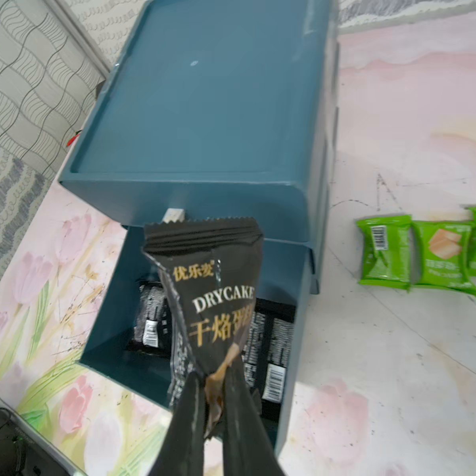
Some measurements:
Measured end to end, the green cookie packet at pixel (385, 230) is approximately 76 millimetres.
